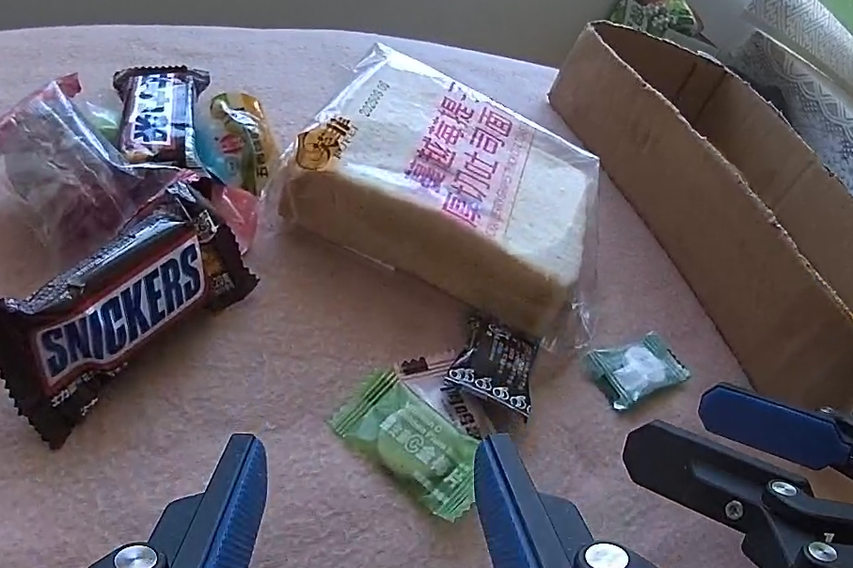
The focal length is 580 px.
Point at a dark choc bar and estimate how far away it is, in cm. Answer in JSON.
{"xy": [60, 342], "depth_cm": 13.0}
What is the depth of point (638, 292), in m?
0.240
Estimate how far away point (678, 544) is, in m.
0.157
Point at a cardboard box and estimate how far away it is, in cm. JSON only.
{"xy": [802, 283], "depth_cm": 18.8}
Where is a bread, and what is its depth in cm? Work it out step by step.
Pixel: (416, 173)
Opposite edges: (313, 122), (583, 251)
Apparent span = sqrt((583 - 313)^2 + (251 - 122)^2) = 299 px
True span: about 10.3 cm
Depth = focal length * true span / apparent span = 580 * 10.3 / 299 = 20.0 cm
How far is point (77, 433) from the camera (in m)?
0.133
